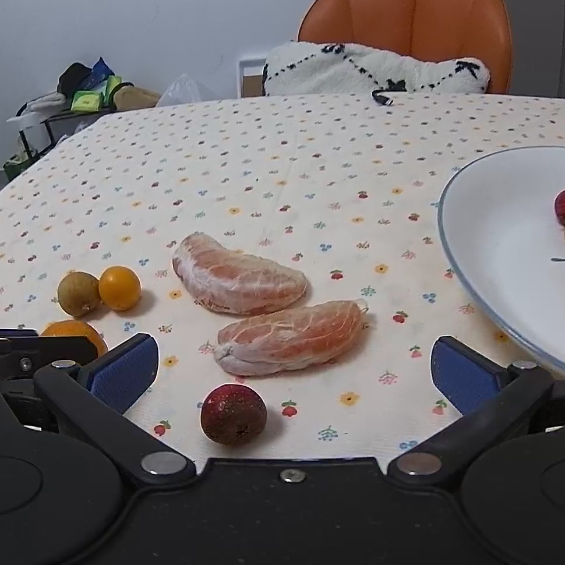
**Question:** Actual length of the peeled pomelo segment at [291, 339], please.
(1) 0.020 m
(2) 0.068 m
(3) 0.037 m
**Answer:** (2)

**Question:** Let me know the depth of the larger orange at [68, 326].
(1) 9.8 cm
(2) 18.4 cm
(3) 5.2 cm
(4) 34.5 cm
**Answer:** (2)

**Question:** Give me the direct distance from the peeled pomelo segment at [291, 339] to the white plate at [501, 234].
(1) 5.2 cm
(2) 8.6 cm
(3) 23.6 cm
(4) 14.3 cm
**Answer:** (4)

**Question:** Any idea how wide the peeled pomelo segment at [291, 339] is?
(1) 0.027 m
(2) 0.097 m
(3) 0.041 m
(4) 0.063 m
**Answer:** (1)

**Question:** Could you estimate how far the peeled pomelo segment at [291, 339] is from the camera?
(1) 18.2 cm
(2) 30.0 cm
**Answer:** (1)

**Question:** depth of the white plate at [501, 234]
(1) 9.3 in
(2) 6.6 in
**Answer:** (1)

